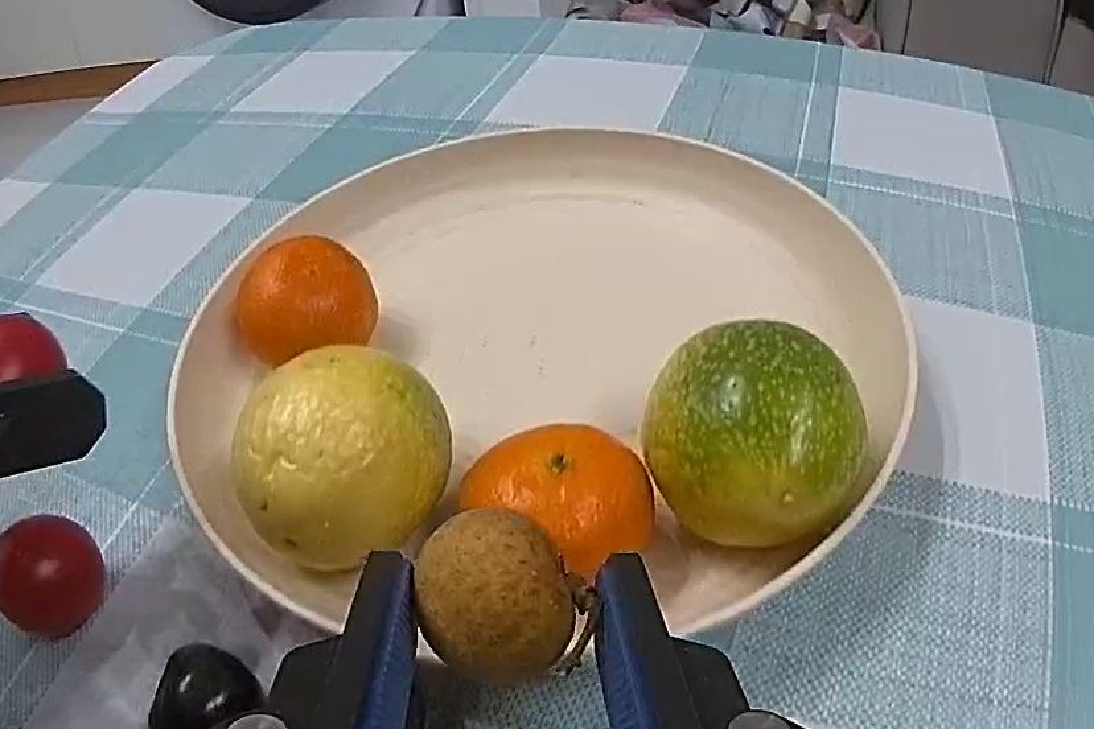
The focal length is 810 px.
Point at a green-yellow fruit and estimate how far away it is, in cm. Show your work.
Pixel: (756, 432)
Opposite edges: (736, 319), (771, 548)
Size in the image = √((771 − 736)² + (548 − 319)²) = 232 px
Real size ≈ 4.6 cm
Distance from the camera = focal length × real size / size in the image = 810 × 4.6 / 232 = 16.1 cm
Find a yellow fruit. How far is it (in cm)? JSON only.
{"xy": [340, 456], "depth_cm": 15.6}
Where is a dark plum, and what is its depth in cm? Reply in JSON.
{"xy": [204, 694], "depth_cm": 14.9}
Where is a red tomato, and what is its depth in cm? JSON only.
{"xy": [5, 353], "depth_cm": 15.2}
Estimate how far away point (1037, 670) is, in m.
0.145
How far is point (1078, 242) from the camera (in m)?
0.243
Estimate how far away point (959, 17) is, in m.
0.713
